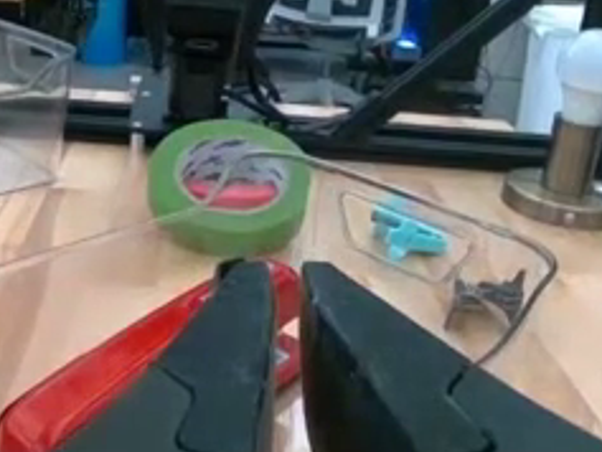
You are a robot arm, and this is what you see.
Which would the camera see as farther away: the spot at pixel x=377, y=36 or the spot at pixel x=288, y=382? The spot at pixel x=377, y=36.
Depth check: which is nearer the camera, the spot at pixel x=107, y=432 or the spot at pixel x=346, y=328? The spot at pixel x=107, y=432.
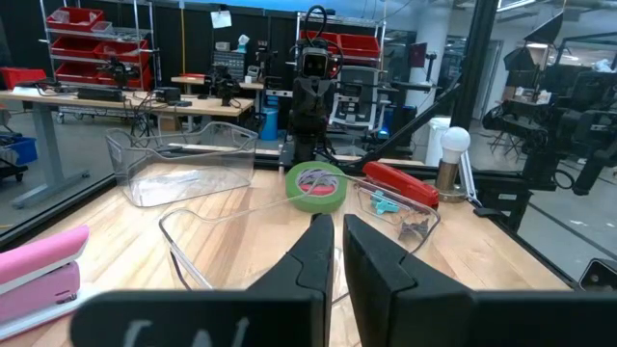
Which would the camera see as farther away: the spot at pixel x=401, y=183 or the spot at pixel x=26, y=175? The spot at pixel x=26, y=175.
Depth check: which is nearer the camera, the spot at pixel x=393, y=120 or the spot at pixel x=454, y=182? The spot at pixel x=454, y=182.
